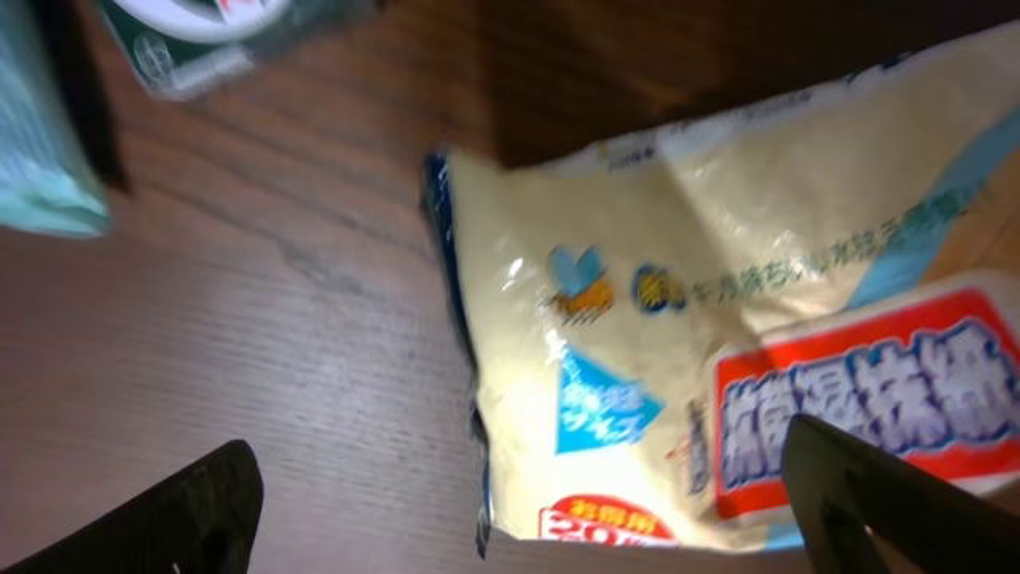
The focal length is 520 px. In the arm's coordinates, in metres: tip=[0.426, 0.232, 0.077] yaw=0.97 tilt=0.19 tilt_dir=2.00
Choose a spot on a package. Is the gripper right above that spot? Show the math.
Package: at (193, 40)
Where the gripper would land: (491, 384)
Error right in the image ~ -0.070 m
Error up in the image ~ 0.082 m
Image right, in the arm's axes = (cos(yaw), sin(yaw)) = (cos(0.97), sin(0.97)) = (0.565, 0.825)
Image up, in the arm's axes = (-sin(yaw), cos(yaw)) = (-0.825, 0.565)
Move = error right * image right + error up * image up = -0.070 * (0.565, 0.825) + 0.082 * (-0.825, 0.565) = (-0.107, -0.011) m
New position = tip + move = (0.426, 0.232) + (-0.107, -0.011) = (0.319, 0.221) m
Length of the move = sqrt((-0.107)**2 + (-0.011)**2) = 0.108 m
Lined up (within 0.02 m)? 0.108 >= 0.02, so no
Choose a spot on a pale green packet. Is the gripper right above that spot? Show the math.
Pale green packet: at (51, 190)
Where the gripper would land: (491, 384)
Error right in the image ~ -0.115 m
Error up in the image ~ 0.046 m
Image right, in the arm's axes = (cos(yaw), sin(yaw)) = (cos(0.97), sin(0.97)) = (0.565, 0.825)
Image up, in the arm's axes = (-sin(yaw), cos(yaw)) = (-0.825, 0.565)
Move = error right * image right + error up * image up = -0.115 * (0.565, 0.825) + 0.046 * (-0.825, 0.565) = (-0.103, -0.069) m
New position = tip + move = (0.426, 0.232) + (-0.103, -0.069) = (0.323, 0.163) m
Length of the move = sqrt((-0.103)**2 + (-0.069)**2) = 0.124 m
Lined up (within 0.02 m)? 0.124 >= 0.02, so no
